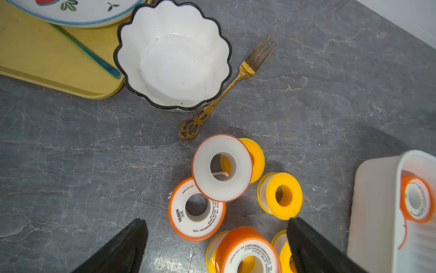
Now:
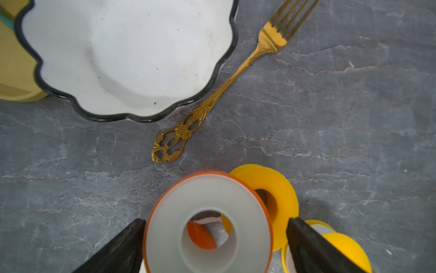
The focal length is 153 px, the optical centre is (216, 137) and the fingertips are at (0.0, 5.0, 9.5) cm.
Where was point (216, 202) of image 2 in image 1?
[225, 148]
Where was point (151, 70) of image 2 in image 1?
[178, 84]
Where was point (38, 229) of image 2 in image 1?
[101, 184]
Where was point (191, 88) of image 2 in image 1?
[203, 95]
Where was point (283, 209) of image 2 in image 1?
[257, 160]
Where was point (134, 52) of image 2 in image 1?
[168, 73]
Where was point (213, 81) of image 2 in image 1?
[220, 92]
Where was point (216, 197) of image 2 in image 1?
[225, 146]
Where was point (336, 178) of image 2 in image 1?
[284, 149]
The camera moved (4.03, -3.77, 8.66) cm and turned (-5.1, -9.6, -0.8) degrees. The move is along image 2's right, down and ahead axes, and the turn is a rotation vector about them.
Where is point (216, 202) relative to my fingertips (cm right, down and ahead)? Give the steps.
Match in image 1: (225, 148)
Lens distortion: small
Without the rotation = (225, 148) rotated by (5.1, 9.6, 0.8) degrees = (251, 135)
Parallax in y = 135 − 202 = -67 px
Pixels from centre = 135 − 137 = -2 px
Depth = (focal length × move down − pixels from centre × move ahead) ÷ parallax = (153 × (-3.77) − (-2) × 8.66) ÷ (-67) = (-576.81 − (-17.32)) ÷ (-67) = -559.49 ÷ (-67) = 8.4 cm
Right of the camera ≈ 0.0 cm
Down from the camera ≈ 3.3 cm
Offset = (right, down, depth) − fingertips = (0.0, 3.3, 8.4) − (0.0, 5.0, 9.5) = (0.0, -1.7, -1.1) cm
Would the fingertips close on that exact spot? no
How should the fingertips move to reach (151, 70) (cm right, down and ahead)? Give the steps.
Match in image 1: (178, 84)
Lens distortion: small
Without the rotation = (178, 84) rotated by (5.1, 9.6, 0.8) degrees = (204, 70)
Parallax in x = 204 − 151 = 53 px
Pixels from centre = 204 − 216 = -12 px
Depth = (focal length × move right − pixels from centre × move ahead) ÷ parallax = (153 × 4.03 − (-12) × 8.66) ÷ 53 = (616.59 − (-103.92)) ÷ 53 = 720.51 ÷ 53 = 13.6 cm
Right of the camera ≈ -5.8 cm
Down from the camera ≈ -5.6 cm
Offset = (right, down, depth) − fingertips = (-5.8, -5.6, 13.6) − (0.0, 5.0, 9.5) = (-5.8, -10.6, 4.1) cm
Would the fingertips close on that exact spot? no
